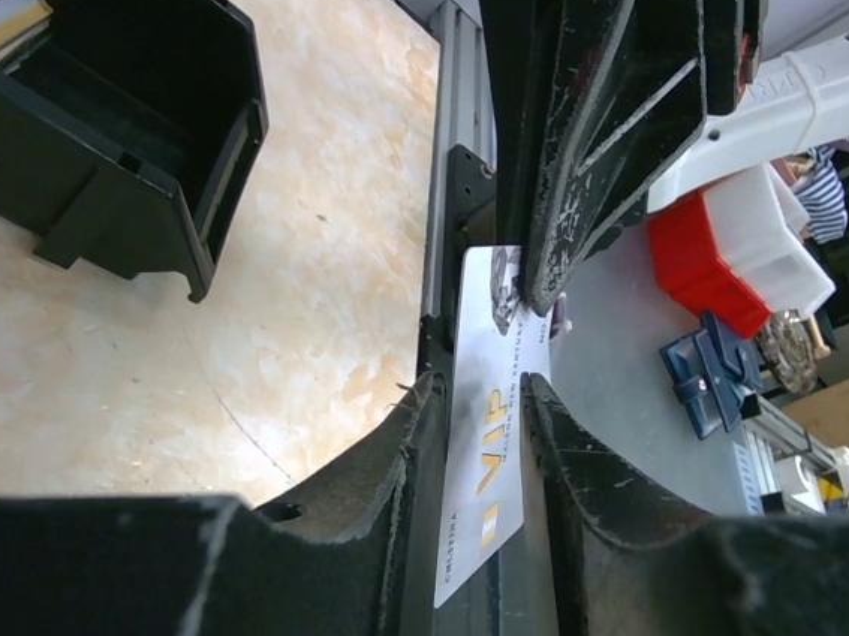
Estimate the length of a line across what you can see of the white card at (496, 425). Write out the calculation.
Actual size ≈ 8.2 cm
Endpoints: (485, 558), (511, 248)
Size in the image = √((511 - 485)² + (558 - 248)²) = 311 px
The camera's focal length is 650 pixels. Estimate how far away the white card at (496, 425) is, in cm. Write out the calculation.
Distance = focal length · actual size / size in the image = 650 · 8.2 / 311 = 17.1 cm
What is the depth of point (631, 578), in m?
0.057
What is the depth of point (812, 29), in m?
0.686
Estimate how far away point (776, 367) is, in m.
1.650
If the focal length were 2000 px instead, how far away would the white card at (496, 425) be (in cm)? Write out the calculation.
Distance = focal length · actual size / size in the image = 2000 · 8.2 / 311 = 52.7 cm
